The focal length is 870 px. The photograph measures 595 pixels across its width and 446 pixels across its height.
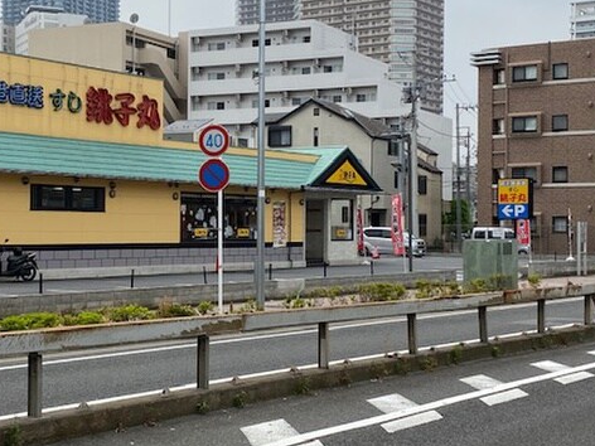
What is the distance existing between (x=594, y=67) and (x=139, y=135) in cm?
3987

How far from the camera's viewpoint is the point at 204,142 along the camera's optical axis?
47.1 feet

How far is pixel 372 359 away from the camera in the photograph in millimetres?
10242

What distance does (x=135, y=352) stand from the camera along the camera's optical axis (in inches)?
499

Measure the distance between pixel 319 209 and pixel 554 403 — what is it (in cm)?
3120

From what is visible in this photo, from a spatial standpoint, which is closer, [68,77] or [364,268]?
[68,77]

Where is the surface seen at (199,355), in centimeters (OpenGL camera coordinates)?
(-91, -123, -806)

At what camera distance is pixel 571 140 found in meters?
61.1

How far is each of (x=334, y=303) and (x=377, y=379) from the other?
11114mm

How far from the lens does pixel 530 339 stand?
1281cm

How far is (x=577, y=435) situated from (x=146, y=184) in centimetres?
2441

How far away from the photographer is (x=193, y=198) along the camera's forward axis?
3264cm

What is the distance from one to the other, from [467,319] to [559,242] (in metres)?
44.9

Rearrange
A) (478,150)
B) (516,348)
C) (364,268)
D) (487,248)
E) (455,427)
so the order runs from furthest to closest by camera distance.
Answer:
(478,150) → (364,268) → (487,248) → (516,348) → (455,427)

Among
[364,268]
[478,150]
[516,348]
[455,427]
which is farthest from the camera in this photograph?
[478,150]

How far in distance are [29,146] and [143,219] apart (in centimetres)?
529

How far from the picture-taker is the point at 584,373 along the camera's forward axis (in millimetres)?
10913

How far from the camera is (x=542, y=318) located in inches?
525

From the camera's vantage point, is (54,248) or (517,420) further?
(54,248)

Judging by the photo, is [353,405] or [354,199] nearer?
[353,405]

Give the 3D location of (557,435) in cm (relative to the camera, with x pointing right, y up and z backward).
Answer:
(218, -179, -749)

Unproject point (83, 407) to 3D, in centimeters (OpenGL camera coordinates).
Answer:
(-174, -151, -704)

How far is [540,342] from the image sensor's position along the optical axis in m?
13.0
